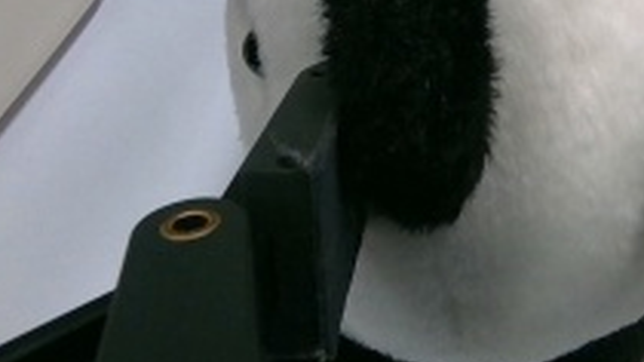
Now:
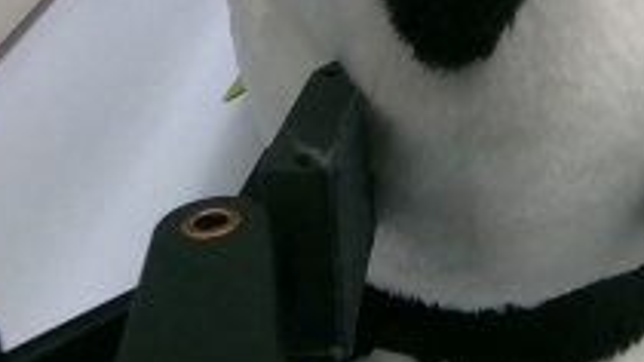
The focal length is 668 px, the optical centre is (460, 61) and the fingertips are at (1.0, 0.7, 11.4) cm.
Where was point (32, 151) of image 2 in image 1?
[65, 183]
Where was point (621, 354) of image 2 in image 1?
out of view
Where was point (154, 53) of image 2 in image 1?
[175, 84]
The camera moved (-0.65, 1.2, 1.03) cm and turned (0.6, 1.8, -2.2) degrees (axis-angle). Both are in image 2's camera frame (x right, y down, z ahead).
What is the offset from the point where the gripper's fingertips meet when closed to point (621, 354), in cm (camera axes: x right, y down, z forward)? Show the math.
Match in image 1: out of view, so can't triangulate
Depth by eye ≈ 11.9 cm
Right of the camera = (x − centre x) × depth ÷ focal length = (621 − 460) × 11.9 ÷ 668 = 2.9 cm
Down from the camera = (y − centre y) × depth ÷ focal length = (354 − 61) × 11.9 ÷ 668 = 5.2 cm
From the fingertips = (right, down, depth) − fingertips = (2.9, 5.2, 11.9) − (1.0, 0.7, 11.4) = (1.9, 4.5, 0.5) cm
If I closed now, would that point be between the fingertips? no
